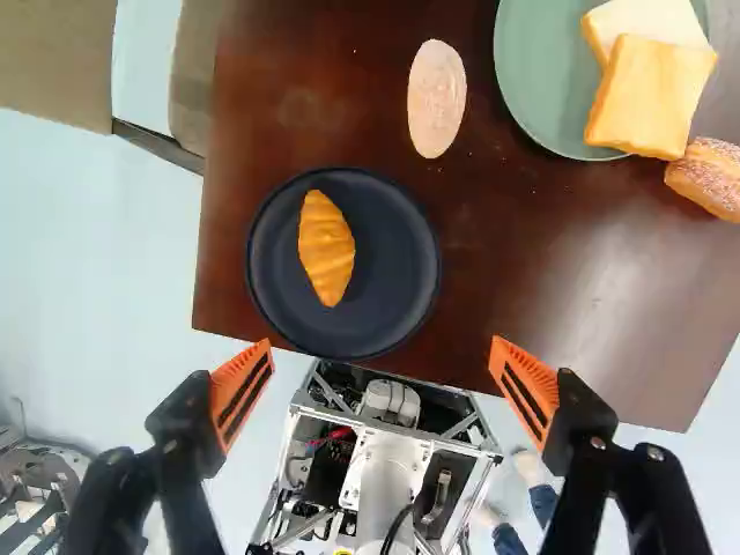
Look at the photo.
**Centered and lined up on top of the black plate at (394, 283), would the croissant at (325, 236) extend past both ends of it?**
No

**If I pad the canvas so the green plate at (548, 72) ends up centred, which side needs no padding, left or right?**
Left

**In the sentence 'the black plate at (394, 283) is ___ than the croissant at (325, 236)', which word makes the sentence false, bigger or smaller?**
Smaller

